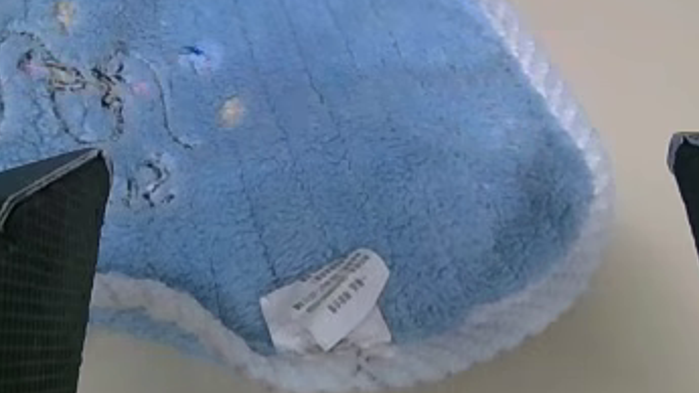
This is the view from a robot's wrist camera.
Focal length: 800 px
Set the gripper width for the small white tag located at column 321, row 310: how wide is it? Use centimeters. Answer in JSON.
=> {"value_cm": 2.2}
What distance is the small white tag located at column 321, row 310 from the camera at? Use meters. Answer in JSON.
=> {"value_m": 0.150}
